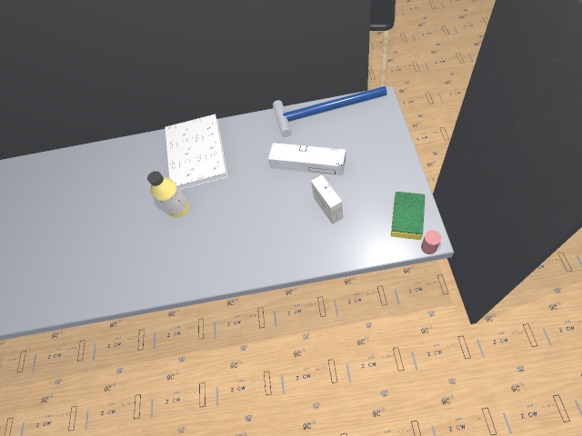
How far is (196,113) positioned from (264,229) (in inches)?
30.30

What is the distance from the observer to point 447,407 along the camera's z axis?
1.339 meters

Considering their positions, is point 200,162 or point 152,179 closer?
point 152,179

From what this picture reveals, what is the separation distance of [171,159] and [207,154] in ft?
0.311

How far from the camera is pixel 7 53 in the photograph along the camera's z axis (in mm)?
1199

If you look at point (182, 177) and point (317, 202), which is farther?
point (182, 177)

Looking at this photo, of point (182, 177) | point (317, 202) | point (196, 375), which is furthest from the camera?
point (196, 375)

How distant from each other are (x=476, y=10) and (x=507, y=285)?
1.932 metres

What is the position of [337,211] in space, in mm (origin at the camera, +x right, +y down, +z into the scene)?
(102, -15, 851)

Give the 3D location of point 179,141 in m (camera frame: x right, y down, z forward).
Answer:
(-0.292, -0.202, 1.049)

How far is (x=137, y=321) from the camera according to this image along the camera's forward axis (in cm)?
166.0

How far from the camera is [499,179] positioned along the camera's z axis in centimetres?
102.8

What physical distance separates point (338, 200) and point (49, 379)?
1.462m

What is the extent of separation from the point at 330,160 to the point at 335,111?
0.643 ft

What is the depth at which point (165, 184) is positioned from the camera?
0.869 m

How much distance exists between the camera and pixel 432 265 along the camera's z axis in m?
1.588

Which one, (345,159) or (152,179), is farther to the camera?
(345,159)

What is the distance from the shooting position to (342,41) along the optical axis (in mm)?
1290

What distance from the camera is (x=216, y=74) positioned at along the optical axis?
1.349 meters

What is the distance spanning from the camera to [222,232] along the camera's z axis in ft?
3.016

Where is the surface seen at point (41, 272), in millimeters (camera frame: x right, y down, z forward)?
(-574, 124, 938)

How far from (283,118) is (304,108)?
6.3cm

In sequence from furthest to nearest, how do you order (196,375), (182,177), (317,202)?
(196,375) → (182,177) → (317,202)
